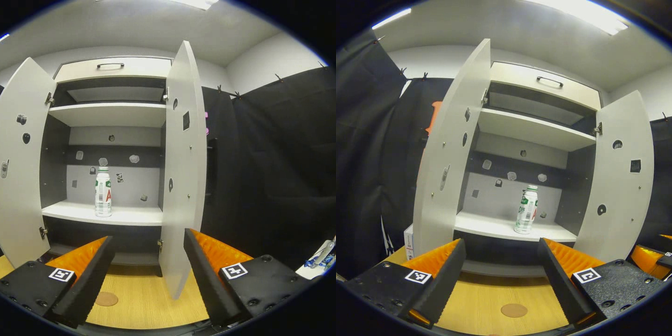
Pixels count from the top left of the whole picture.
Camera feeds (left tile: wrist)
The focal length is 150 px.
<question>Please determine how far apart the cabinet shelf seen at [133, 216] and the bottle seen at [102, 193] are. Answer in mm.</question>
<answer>Approximately 164 mm.</answer>
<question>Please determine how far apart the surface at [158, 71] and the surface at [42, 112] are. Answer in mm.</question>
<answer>Approximately 493 mm.</answer>
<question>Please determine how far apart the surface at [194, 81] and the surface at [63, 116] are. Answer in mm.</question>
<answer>Approximately 583 mm.</answer>
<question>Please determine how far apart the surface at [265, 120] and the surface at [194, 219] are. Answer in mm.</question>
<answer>Approximately 1154 mm.</answer>
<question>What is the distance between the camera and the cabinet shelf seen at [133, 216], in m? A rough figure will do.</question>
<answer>Approximately 0.55 m.</answer>
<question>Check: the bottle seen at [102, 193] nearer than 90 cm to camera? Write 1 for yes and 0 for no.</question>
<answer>1</answer>
